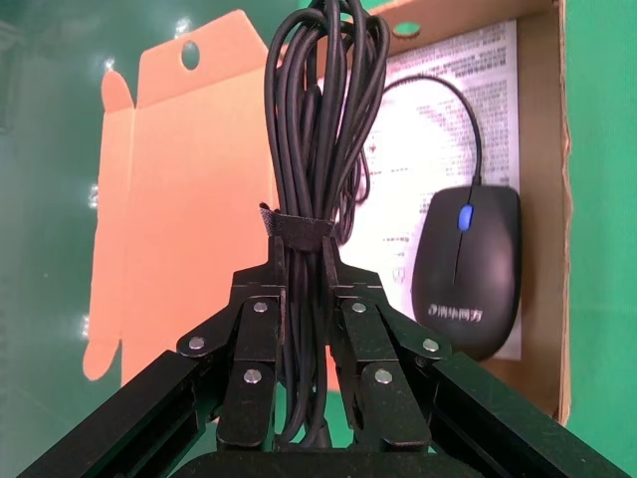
measured distance the mouse at (467, 270) to the point at (570, 54) (centimeters): 13.2
estimated depth of the point at (385, 400) (centimeters): 8.9
the mouse at (467, 270) depth value (centimeters): 26.3
